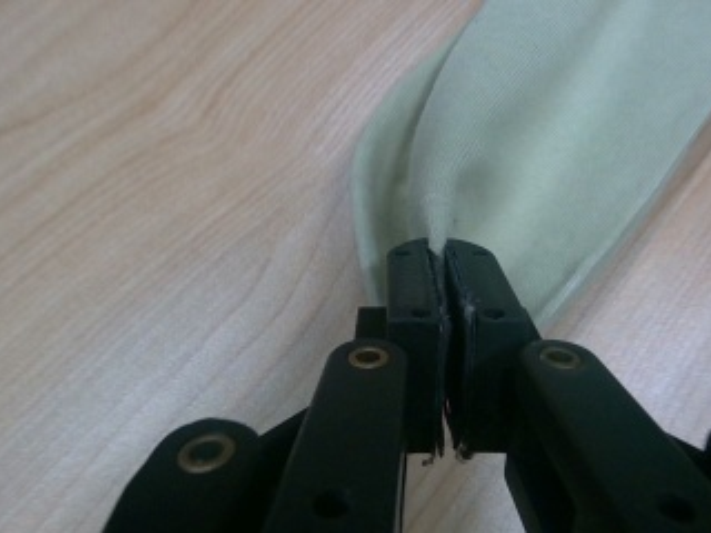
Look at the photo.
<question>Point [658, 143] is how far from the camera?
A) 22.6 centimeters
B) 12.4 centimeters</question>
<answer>B) 12.4 centimeters</answer>
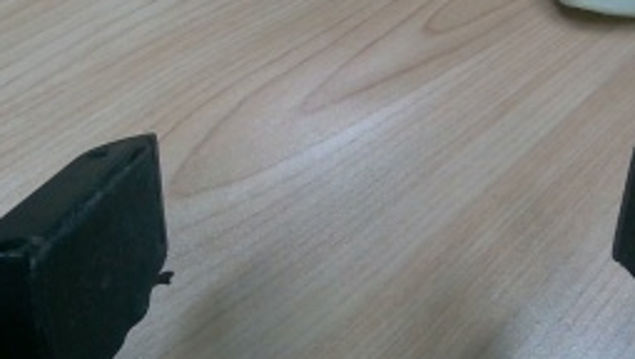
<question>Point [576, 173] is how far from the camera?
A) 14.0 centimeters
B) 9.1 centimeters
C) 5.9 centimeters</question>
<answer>A) 14.0 centimeters</answer>
